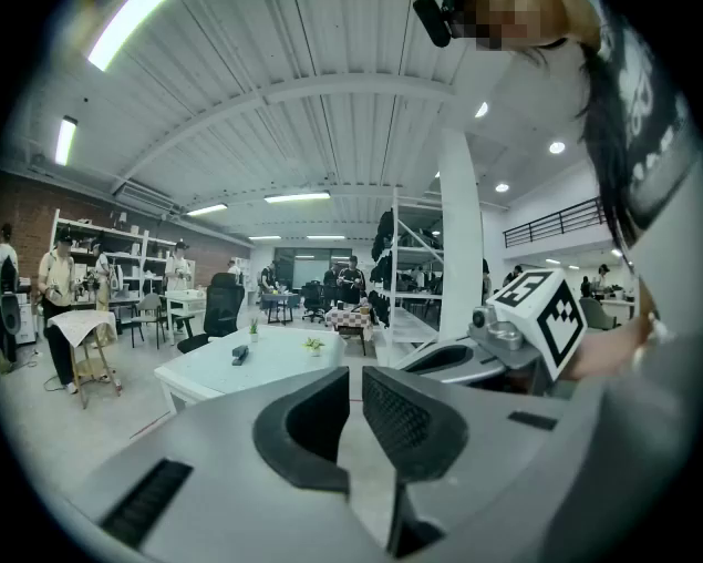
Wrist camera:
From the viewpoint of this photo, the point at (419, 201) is 1.5 m away.
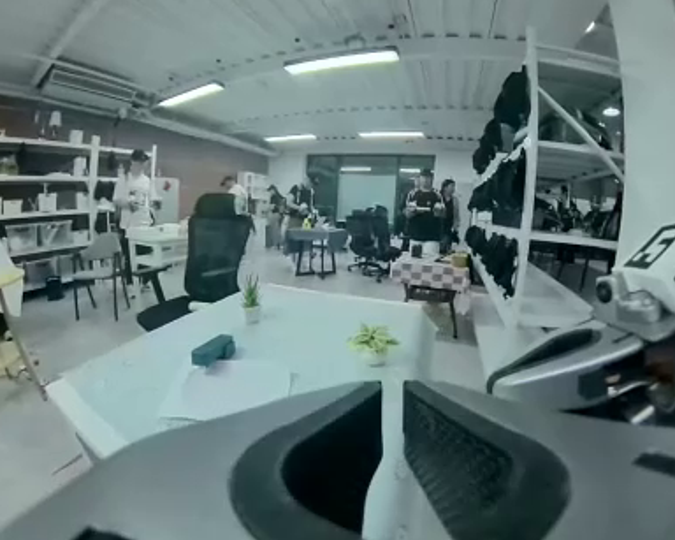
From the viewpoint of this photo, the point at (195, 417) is 0.4 m away.
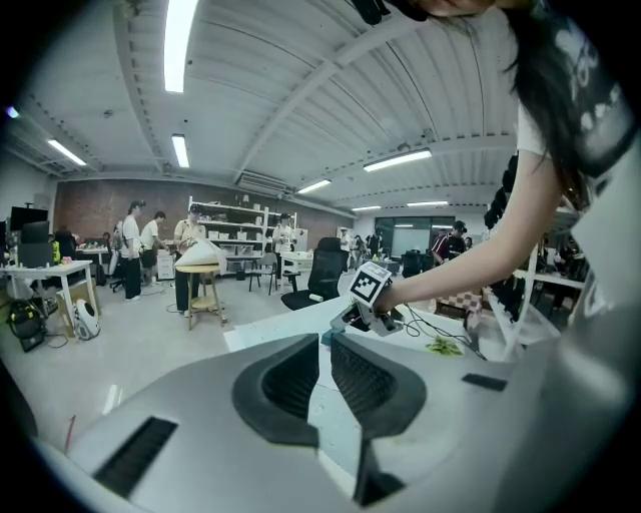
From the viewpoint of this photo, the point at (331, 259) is 1.8 m away.
